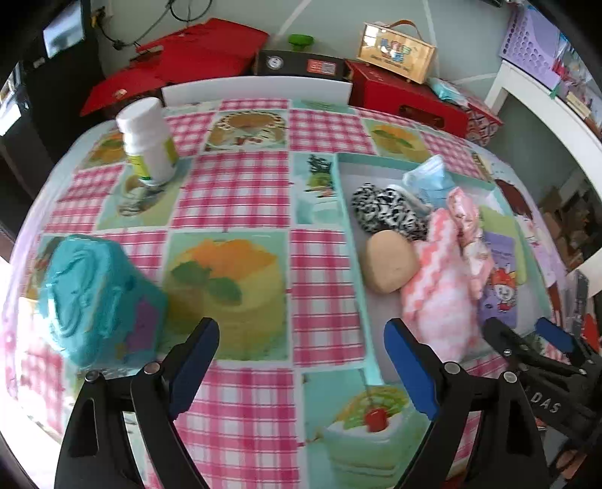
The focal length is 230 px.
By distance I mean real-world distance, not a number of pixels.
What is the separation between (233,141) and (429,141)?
34.1 cm

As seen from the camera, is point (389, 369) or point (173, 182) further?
point (173, 182)

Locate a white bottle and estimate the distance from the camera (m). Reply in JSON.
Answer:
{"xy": [148, 143], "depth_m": 0.180}

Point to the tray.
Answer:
(348, 210)

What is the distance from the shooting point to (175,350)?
78 mm

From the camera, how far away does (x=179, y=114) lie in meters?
0.31

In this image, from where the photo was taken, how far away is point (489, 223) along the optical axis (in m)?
0.22

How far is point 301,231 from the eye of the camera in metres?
0.21

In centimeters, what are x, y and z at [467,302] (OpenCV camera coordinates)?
(13.3, 3.5, 14.7)

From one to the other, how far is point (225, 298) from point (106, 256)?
0.10 metres

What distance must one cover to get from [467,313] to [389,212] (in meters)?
0.11

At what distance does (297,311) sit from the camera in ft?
0.59

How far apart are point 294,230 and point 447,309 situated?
0.495ft

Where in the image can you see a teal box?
[98, 296]

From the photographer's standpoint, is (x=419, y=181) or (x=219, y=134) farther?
(x=219, y=134)

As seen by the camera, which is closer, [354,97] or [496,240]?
[496,240]

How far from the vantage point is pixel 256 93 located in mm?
374

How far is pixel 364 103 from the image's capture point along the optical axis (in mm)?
420

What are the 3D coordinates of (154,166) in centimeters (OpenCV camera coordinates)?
(-16.3, -10.3, 20.6)

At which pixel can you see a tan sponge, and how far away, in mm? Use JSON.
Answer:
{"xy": [389, 261], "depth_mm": 168}

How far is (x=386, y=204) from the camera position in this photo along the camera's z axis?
0.19m
